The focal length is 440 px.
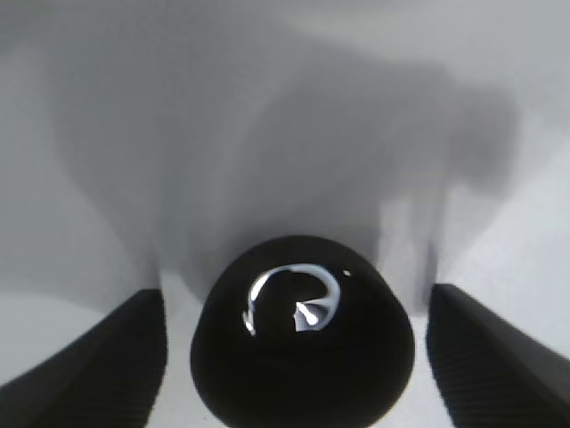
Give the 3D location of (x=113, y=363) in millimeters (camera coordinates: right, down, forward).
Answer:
(-39, 38, 103)

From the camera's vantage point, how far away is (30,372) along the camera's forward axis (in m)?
0.082

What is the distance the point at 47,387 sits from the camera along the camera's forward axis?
0.079 m

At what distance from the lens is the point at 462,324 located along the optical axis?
112 millimetres

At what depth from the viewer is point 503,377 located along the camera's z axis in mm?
90

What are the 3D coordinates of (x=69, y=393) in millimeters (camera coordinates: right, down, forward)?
(-40, 36, 83)

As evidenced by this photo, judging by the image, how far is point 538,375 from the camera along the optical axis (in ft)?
0.266

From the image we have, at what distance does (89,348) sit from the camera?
0.093 metres

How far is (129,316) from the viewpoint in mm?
109

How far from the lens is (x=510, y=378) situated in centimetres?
8.8

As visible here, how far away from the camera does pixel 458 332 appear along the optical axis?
0.114m

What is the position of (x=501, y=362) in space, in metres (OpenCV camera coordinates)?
(0.044, 0.033, 0.092)
